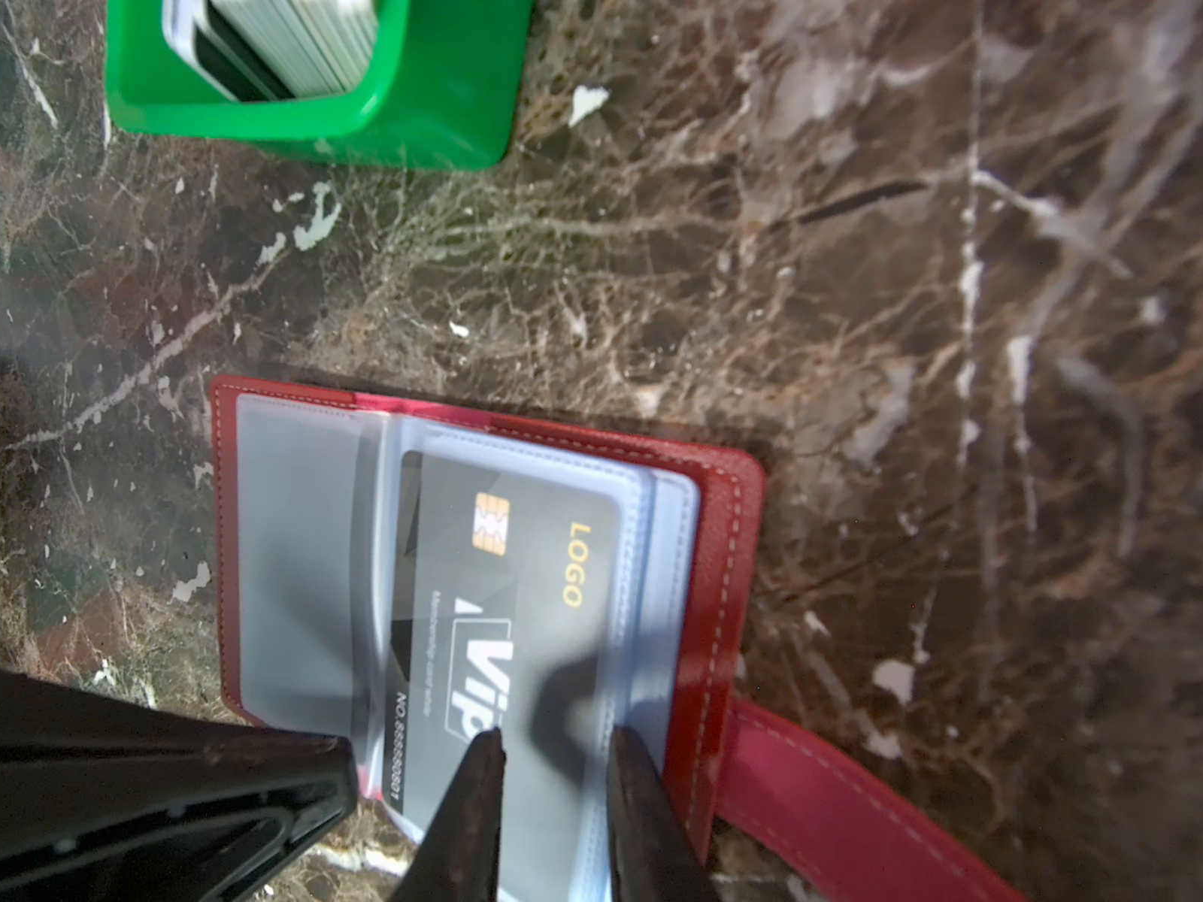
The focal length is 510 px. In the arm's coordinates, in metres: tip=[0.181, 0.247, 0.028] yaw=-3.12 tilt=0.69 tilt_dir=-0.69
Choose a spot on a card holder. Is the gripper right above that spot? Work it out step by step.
Card holder: at (716, 562)
Spot straight below the gripper: (558, 745)
Error right in the image ≈ 0.027 m
Error up in the image ≈ 0.035 m
Image right, in the arm's axes = (cos(yaw), sin(yaw)) = (cos(-3.12), sin(-3.12)) = (-1.000, -0.022)
Image up, in the arm's axes = (-sin(yaw), cos(yaw)) = (0.022, -1.000)
Move = error right × image right + error up × image up = 0.027 × (-1.000, -0.022) + 0.035 × (0.022, -1.000) = (-0.026, -0.036) m
New position = tip + move = (0.181, 0.247) + (-0.026, -0.036) = (0.155, 0.211) m
Length of the move = √((-0.026)² + (-0.036)²) = 0.044 m
Lined up (within 0.02 m)? 0.044 ≥ 0.02, so no
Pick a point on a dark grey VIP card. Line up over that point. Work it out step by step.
Dark grey VIP card: at (505, 594)
Spot straight below the gripper: (558, 745)
Error right in the image ≈ -0.012 m
Error up in the image ≈ 0.026 m
Image right, in the arm's axes = (cos(yaw), sin(yaw)) = (cos(-3.12), sin(-3.12)) = (-1.000, -0.022)
Image up, in the arm's axes = (-sin(yaw), cos(yaw)) = (0.022, -1.000)
Move = error right × image right + error up × image up = -0.012 × (-1.000, -0.022) + 0.026 × (0.022, -1.000) = (0.013, -0.026) m
New position = tip + move = (0.181, 0.247) + (0.013, -0.026) = (0.194, 0.221) m
Length of the move = √(0.013² + (-0.026)²) = 0.029 m
Lined up before the move (within 0.02 m)? 0.029 ≥ 0.02, so no
